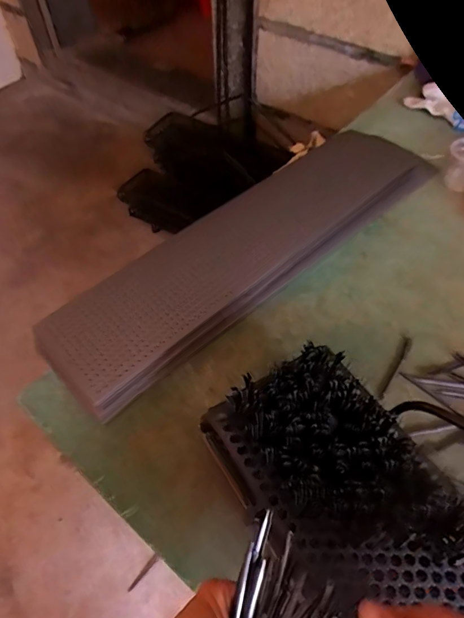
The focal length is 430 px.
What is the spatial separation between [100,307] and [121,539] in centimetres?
65.0

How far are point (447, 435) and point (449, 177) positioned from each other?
0.457m

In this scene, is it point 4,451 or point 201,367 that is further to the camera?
point 4,451

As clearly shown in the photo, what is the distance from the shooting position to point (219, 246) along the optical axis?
23.15 inches

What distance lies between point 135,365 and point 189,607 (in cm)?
24.8

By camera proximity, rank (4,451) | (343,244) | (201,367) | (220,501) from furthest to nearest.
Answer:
(4,451), (343,244), (201,367), (220,501)

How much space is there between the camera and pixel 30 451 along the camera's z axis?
3.297 feet

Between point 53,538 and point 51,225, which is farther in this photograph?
point 51,225

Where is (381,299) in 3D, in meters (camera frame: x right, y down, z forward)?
(0.201, -0.013, 0.576)

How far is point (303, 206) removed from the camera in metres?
0.635

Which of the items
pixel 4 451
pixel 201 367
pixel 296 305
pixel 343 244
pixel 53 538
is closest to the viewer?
pixel 201 367

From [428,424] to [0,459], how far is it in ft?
3.082

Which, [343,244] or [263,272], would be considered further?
[343,244]

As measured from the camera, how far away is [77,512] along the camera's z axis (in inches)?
36.95

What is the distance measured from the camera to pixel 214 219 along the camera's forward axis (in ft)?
2.001

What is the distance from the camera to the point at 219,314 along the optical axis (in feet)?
1.716

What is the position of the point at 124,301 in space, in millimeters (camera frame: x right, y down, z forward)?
(-127, -8, 507)

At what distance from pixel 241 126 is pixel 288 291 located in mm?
1028

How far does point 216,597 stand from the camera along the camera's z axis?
0.279 metres

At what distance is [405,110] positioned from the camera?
879 millimetres

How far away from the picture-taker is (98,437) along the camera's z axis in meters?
0.449

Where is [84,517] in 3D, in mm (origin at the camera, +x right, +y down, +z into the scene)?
(-322, 455, 935)

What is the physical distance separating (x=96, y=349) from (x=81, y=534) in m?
0.639
